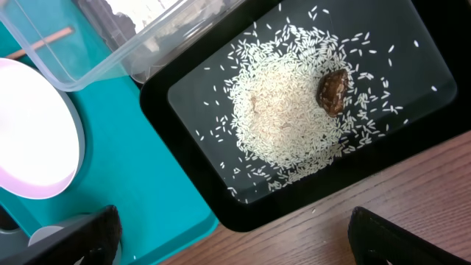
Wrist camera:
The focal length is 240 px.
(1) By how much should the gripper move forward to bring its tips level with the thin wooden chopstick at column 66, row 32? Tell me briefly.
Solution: 6.5in or so.
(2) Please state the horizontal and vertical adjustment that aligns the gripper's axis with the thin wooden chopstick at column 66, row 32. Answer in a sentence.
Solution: Translate 6.1in to the left and 2.5in up.
